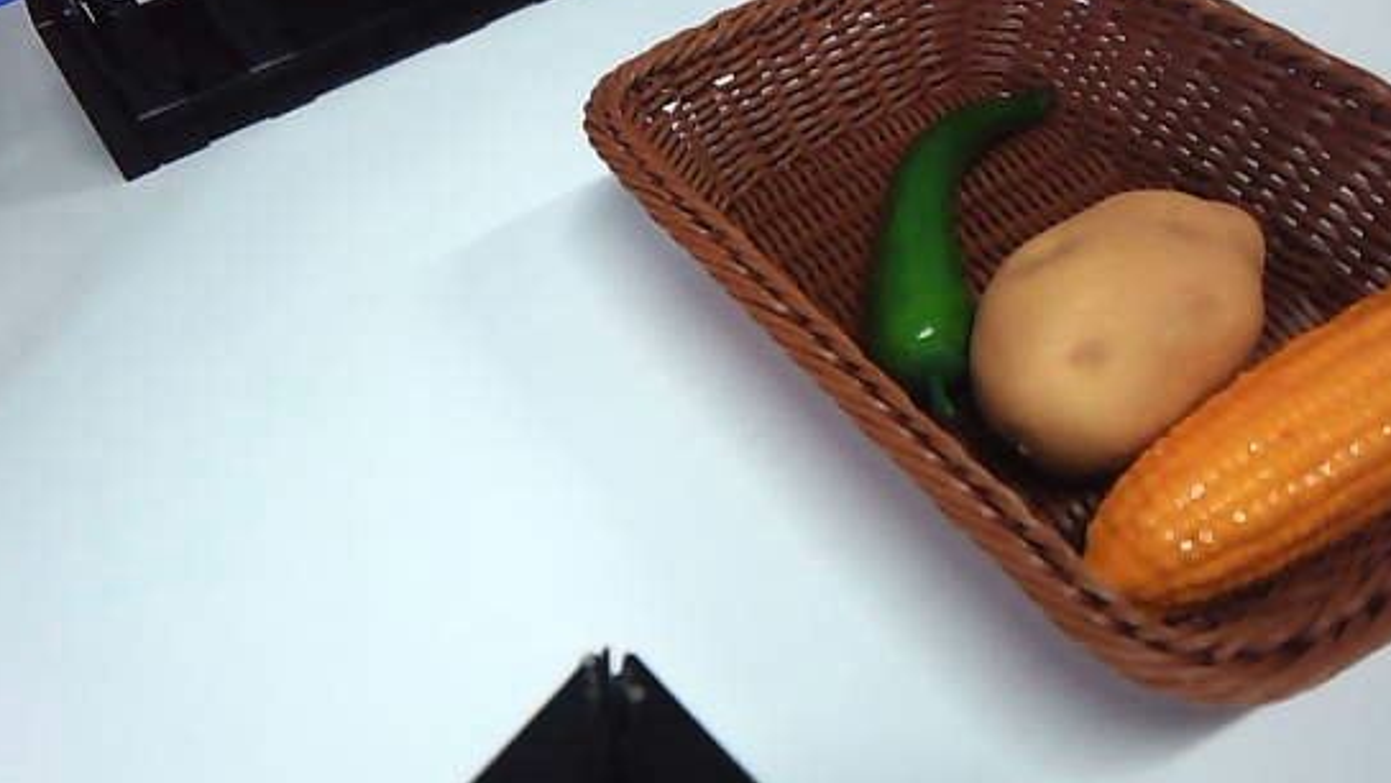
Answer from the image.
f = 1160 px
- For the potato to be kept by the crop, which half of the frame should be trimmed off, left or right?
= left
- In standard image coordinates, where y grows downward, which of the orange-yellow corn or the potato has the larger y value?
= the orange-yellow corn
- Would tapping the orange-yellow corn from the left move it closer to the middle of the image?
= no
